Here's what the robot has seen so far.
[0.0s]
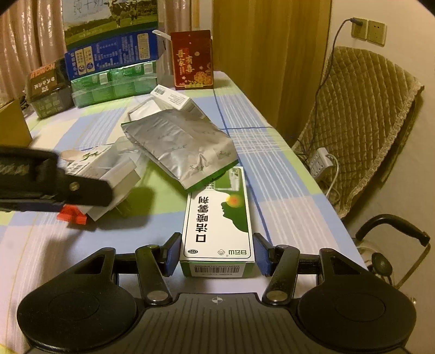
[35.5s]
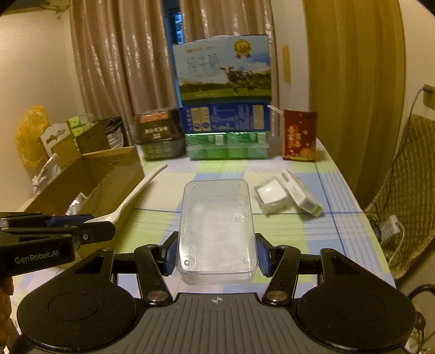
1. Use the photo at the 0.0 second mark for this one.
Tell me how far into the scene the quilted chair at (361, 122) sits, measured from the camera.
0.518 meters
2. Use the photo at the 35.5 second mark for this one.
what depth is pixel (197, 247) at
0.122 meters
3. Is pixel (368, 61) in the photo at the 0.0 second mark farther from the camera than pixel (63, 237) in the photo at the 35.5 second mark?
yes
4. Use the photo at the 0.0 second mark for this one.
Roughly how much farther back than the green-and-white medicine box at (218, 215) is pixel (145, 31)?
0.225 meters
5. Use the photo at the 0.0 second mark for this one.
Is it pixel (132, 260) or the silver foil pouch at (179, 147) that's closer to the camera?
pixel (132, 260)
